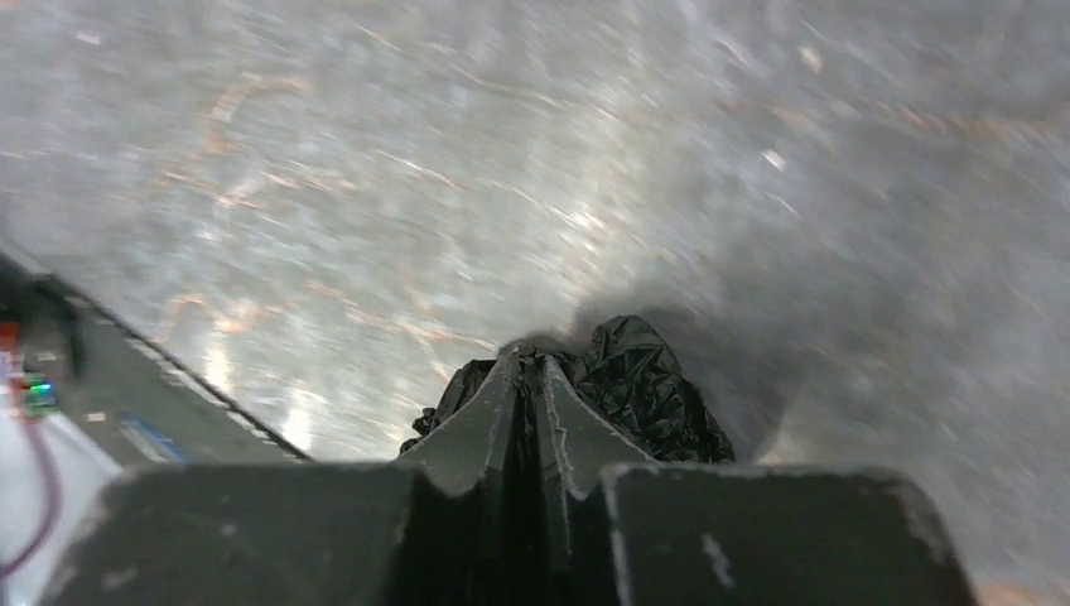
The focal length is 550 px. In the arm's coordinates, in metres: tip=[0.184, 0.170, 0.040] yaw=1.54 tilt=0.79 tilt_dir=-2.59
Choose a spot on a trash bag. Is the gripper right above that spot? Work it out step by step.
Trash bag: at (626, 375)
Where the gripper would land: (576, 334)
Error right in the picture ≈ 0.022 m
Error up in the picture ≈ -0.004 m
Picture right, in the arm's axes = (cos(yaw), sin(yaw)) = (cos(1.54), sin(1.54)) = (0.031, 1.000)
Picture up, in the arm's axes = (-sin(yaw), cos(yaw)) = (-1.000, 0.031)
Move = error right × picture right + error up × picture up = 0.022 × (0.031, 1.000) + (-0.004) × (-1.000, 0.031) = (0.005, 0.022) m
Target = tip + move = (0.184, 0.170) + (0.005, 0.022) = (0.189, 0.192) m
Length of the move = √(0.005² + 0.022²) = 0.023 m
Lined up (within 0.02 m)? 0.023 ≥ 0.02, so no
